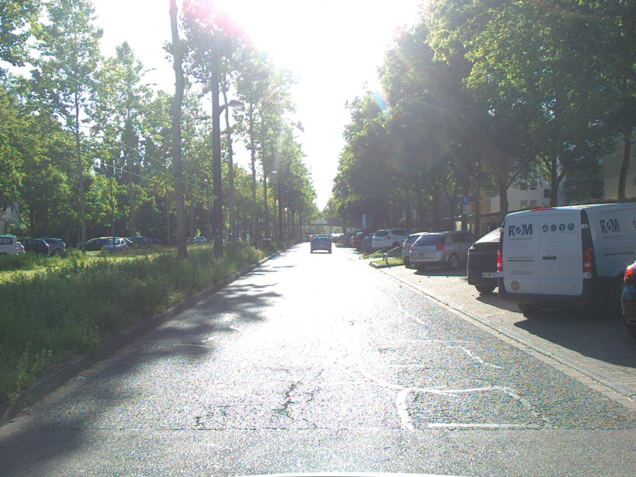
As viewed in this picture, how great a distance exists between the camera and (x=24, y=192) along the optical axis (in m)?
63.0

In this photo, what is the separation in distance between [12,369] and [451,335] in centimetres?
647

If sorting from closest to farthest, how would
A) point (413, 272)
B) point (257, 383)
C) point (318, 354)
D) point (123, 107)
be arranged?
point (257, 383)
point (318, 354)
point (413, 272)
point (123, 107)

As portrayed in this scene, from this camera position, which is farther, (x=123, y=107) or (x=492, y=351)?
(x=123, y=107)

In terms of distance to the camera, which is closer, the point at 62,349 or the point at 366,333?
the point at 62,349

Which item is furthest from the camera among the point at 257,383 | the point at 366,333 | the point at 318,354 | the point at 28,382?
the point at 366,333

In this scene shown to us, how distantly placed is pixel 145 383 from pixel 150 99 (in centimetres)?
5114

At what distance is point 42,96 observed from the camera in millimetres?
38977

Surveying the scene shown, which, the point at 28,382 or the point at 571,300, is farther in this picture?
the point at 571,300

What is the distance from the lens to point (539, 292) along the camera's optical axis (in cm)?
1091

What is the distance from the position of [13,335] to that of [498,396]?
4985 mm

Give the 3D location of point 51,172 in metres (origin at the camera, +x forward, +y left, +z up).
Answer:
(61.39, 25.44, 5.98)

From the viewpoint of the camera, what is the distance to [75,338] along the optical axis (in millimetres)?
7588

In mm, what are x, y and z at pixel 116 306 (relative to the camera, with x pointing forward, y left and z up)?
(9756, 3051, -981)

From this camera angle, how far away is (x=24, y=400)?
5.53m

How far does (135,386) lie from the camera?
6.48 metres

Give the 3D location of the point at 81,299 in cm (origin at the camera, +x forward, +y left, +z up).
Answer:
(1019, 375, -92)

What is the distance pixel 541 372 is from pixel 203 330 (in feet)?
17.4

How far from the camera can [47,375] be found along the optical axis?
6332 millimetres

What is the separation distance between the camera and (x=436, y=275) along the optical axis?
22.7 metres

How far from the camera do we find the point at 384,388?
656cm

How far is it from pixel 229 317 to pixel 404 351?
14.3ft

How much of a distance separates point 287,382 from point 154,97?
50.3 metres
